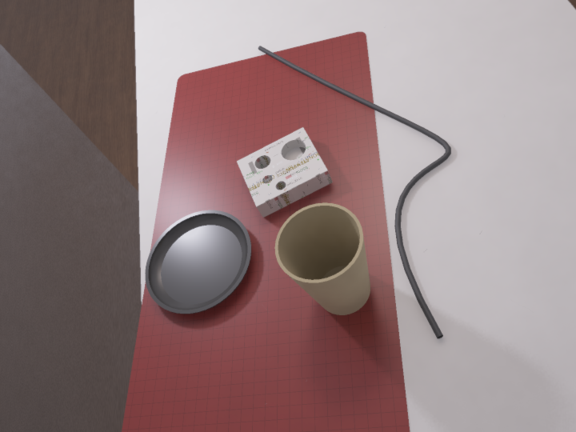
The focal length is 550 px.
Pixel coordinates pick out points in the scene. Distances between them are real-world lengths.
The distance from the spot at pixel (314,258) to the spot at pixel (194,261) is 16.9 cm.
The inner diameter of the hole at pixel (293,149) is 3.2 cm.
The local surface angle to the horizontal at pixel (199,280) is 0 degrees.
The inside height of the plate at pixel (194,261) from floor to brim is 1.1 cm.
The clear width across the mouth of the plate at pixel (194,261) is 12.9 cm.
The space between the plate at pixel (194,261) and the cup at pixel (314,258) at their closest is 8.1 cm.
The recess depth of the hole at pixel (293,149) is 1.5 cm.
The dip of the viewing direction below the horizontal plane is 53 degrees.
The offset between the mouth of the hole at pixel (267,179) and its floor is 0.6 cm.
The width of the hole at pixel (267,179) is 1.3 cm.
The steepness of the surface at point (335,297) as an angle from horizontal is 83 degrees.
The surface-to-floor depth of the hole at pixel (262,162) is 2.0 cm.
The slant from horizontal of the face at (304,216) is 83 degrees.
